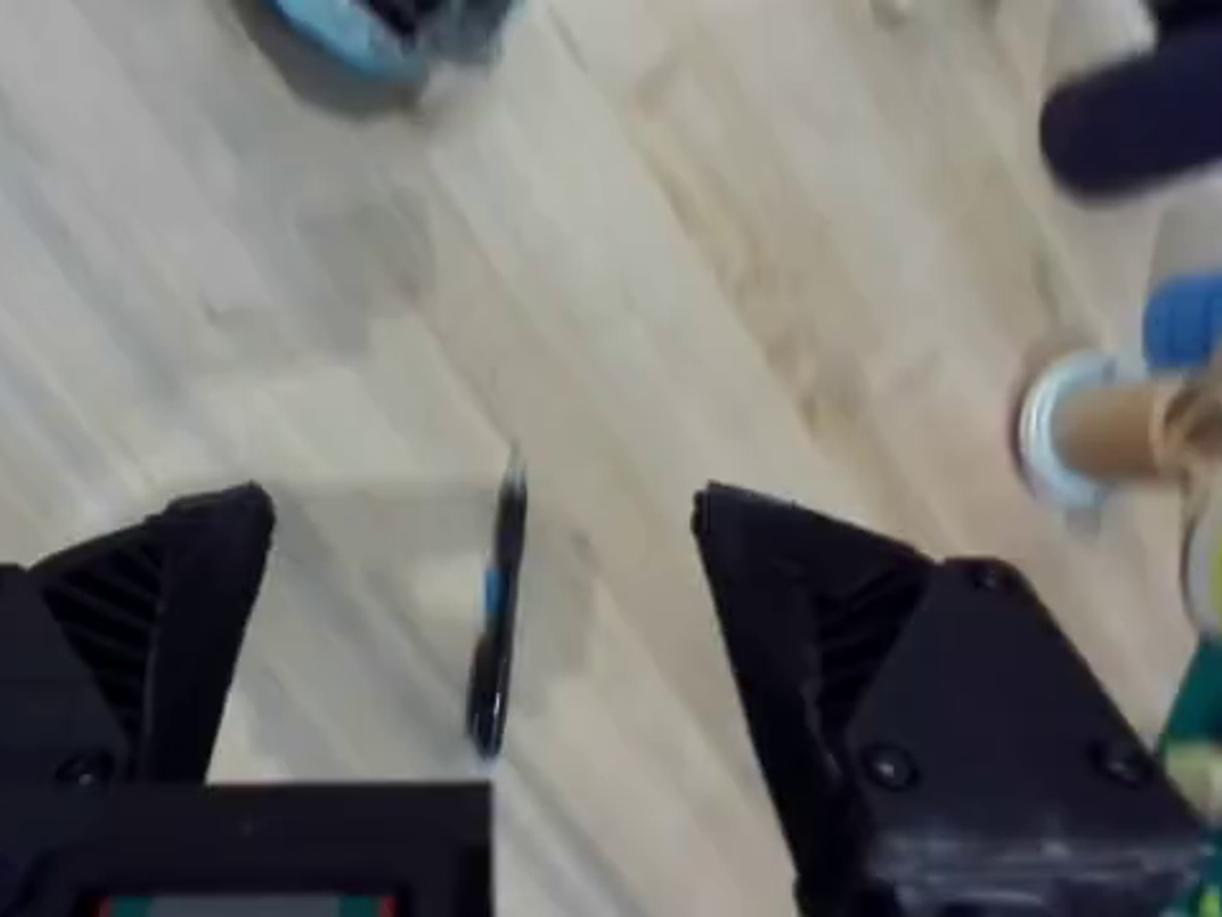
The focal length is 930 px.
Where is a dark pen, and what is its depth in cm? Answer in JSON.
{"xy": [492, 661], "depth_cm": 43.0}
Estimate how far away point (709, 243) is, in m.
0.460
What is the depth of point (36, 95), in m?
0.383
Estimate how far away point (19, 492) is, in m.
0.384
